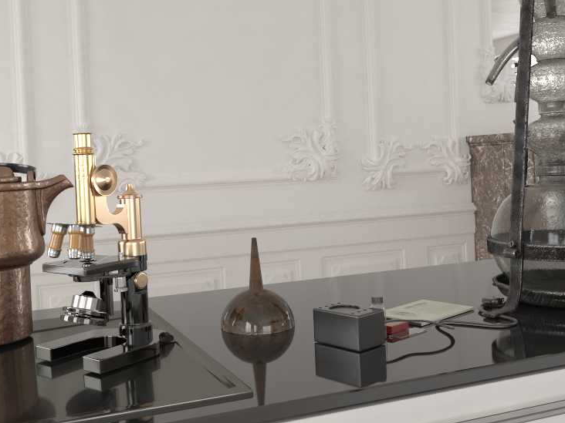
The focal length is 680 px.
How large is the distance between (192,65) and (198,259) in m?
1.06

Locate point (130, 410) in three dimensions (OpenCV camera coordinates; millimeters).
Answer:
(-151, 196, 680)

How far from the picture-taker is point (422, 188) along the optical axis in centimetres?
430

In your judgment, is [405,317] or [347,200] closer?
[405,317]

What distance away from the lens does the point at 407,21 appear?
4198 mm

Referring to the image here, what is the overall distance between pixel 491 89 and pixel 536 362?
3861 millimetres

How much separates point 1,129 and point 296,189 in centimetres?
164

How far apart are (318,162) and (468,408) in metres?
3.19

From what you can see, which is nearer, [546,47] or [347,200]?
[546,47]

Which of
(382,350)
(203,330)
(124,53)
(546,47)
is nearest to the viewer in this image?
(382,350)

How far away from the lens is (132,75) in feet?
11.6

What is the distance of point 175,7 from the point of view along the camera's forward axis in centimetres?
360

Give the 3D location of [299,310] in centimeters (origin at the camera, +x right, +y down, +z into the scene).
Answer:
(3, 16, 113)

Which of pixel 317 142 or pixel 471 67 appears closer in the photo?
pixel 317 142

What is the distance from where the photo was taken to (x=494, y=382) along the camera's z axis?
2.68 ft

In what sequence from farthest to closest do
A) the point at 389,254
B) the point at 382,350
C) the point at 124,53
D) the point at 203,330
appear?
the point at 389,254 → the point at 124,53 → the point at 203,330 → the point at 382,350

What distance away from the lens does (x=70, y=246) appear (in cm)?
83

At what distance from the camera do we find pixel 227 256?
377 cm

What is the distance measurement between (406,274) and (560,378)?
0.59 metres

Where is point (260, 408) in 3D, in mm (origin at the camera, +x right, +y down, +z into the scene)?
(-23, 197, 695)

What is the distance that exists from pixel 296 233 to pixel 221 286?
524 millimetres

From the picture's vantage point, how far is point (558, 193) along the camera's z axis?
3.51ft

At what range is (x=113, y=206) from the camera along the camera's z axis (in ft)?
11.5
